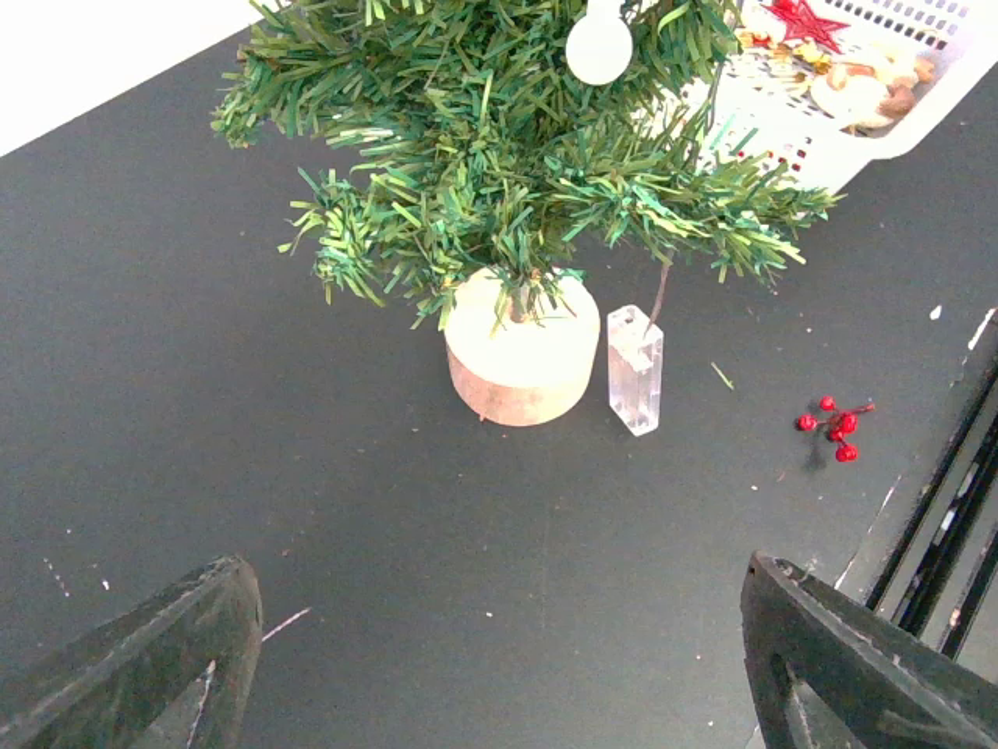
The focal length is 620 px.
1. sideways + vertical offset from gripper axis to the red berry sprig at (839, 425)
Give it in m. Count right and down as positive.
[0.21, 0.12]
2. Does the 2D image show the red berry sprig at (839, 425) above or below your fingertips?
above
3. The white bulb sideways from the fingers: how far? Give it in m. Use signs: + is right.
0.02
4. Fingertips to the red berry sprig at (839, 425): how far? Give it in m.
0.35
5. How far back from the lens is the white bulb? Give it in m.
0.14
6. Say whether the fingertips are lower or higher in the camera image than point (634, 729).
higher
